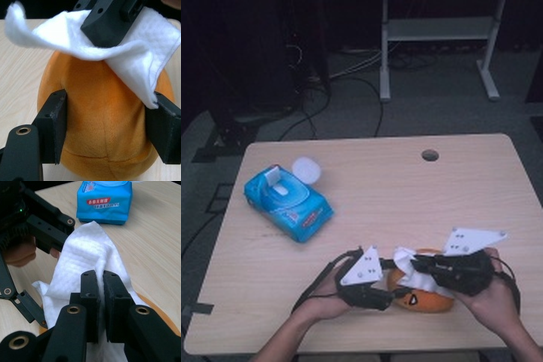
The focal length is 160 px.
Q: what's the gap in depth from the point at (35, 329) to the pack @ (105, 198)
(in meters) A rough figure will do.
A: 0.12 m
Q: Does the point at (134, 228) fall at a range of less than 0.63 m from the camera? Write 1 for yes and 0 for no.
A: 1
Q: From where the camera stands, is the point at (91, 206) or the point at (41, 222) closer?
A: the point at (41, 222)
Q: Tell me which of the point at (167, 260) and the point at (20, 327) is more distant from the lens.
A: the point at (167, 260)
